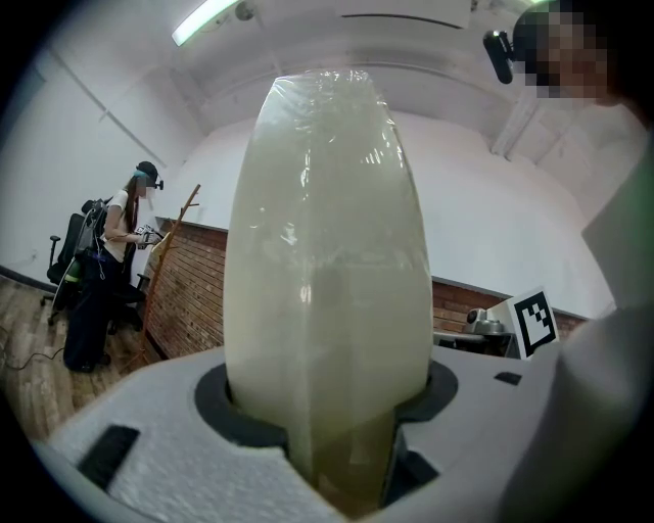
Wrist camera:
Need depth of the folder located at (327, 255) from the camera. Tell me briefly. Somewhere near 6.5 centimeters.
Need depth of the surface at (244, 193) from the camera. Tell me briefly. Somewhere near 7.0 centimeters.
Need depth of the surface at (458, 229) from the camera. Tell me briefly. Somewhere near 69.1 centimeters.
